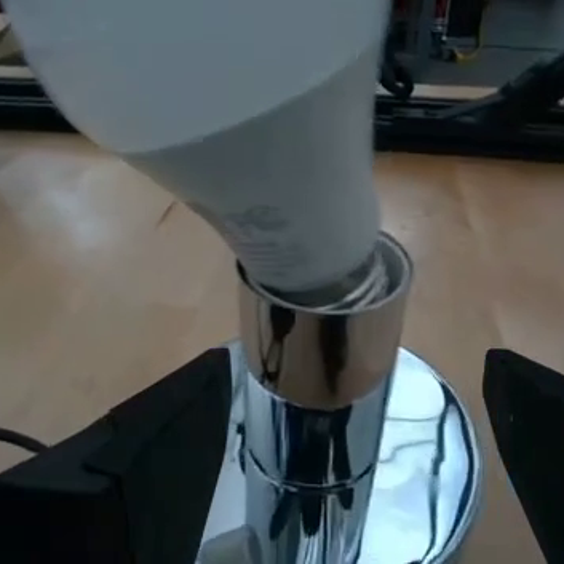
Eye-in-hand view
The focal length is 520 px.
1. If the camera were focused on the chrome socket tube at 321,373, would switching to the white lightbulb at 227,101 mean focusing nearer?
yes
2. Sweeping across the picture rightward, which of the chrome socket tube at 321,373 or the white lightbulb at 227,101 gets touched last?
the chrome socket tube
3. To get the white lightbulb at 227,101 sharp after focusing on the chrome socket tube at 321,373, would the focus have to move farther out?
no
4. Which is nearer to bumping into the top border of the picture: the white lightbulb at 227,101 or the chrome socket tube at 321,373?
the white lightbulb
5. Looking through the camera, which side of the white lightbulb at 227,101 does the chrome socket tube at 321,373 not sit on, left or right?
left
6. If you scatter-plot the objects' pixel coordinates on matplotlib's default y-up axes without inverting them, which of the chrome socket tube at 321,373 or the white lightbulb at 227,101 is plotted lower?
the white lightbulb
